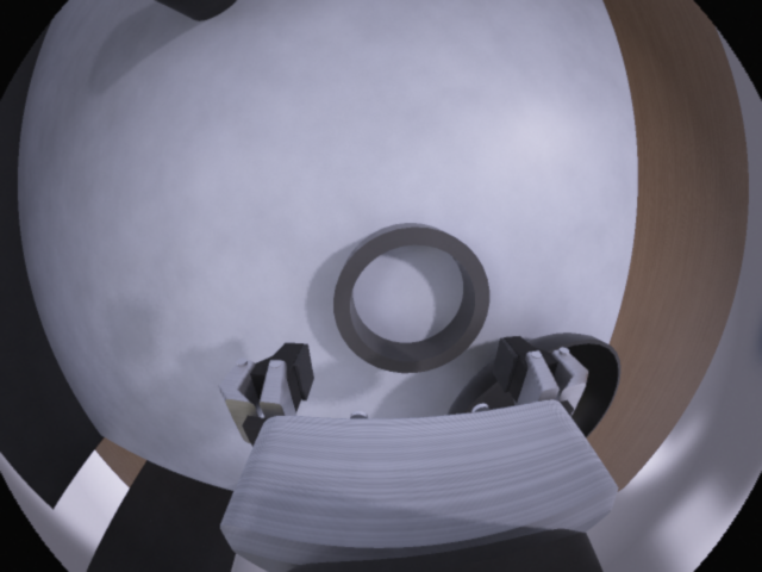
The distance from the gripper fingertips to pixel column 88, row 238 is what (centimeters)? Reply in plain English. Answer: Pixel column 88, row 238 lies roughly 33 cm from the fingertips.
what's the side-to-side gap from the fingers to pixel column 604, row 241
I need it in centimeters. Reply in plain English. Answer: Laterally, pixel column 604, row 241 lies away from the gripper tips by 18 cm to the right.
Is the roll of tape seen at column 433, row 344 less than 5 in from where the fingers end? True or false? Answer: True.
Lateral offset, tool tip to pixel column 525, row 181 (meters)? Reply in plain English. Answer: The left/right gap between the gripper fingers and pixel column 525, row 181 measures 0.09 m to the right.
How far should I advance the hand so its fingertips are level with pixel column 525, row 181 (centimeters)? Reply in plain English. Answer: In the gripper's forward direction, the gap from the tips to pixel column 525, row 181 measures 7 cm.
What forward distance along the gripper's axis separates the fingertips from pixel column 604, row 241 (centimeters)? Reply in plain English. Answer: Measured along the approach axis, the fingertips are short of pixel column 604, row 241 by 7 cm.
